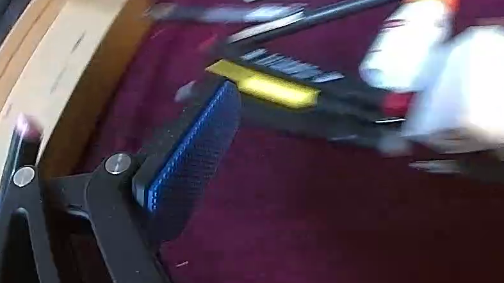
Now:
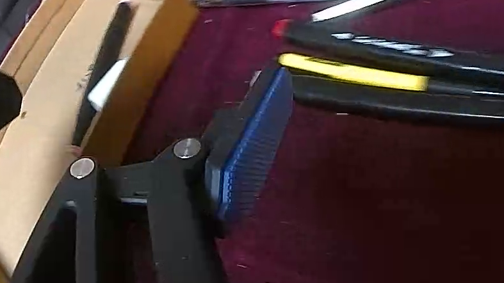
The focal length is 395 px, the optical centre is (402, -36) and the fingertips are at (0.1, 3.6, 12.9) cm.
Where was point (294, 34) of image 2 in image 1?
[219, 53]
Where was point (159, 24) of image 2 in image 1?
[110, 39]
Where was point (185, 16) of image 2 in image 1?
[137, 30]
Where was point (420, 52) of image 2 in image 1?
[310, 76]
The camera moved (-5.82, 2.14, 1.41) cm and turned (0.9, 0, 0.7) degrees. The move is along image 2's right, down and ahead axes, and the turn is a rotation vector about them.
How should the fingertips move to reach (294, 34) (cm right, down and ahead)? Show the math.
In image 1: (219, 53)
Lens distortion: too large to triangulate
Depth by eye ≈ 21.9 cm
Right of the camera ≈ -6.2 cm
Down from the camera ≈ 4.0 cm
From the fingertips = (right, down, depth) - fingertips = (-6.2, 4.0, 21.9) - (0.1, 3.6, 12.9) = (-6.3, 0.4, 9.0) cm
If I closed now, would that point be between the fingertips? no
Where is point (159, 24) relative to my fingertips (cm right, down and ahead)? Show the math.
In image 1: (110, 39)
Lens distortion: too large to triangulate
Depth by eye ≈ 22.5 cm
Right of the camera ≈ -16.2 cm
Down from the camera ≈ 4.0 cm
From the fingertips = (right, down, depth) - fingertips = (-16.2, 4.0, 22.5) - (0.1, 3.6, 12.9) = (-16.3, 0.4, 9.6) cm
If I closed now, would that point be between the fingertips? no
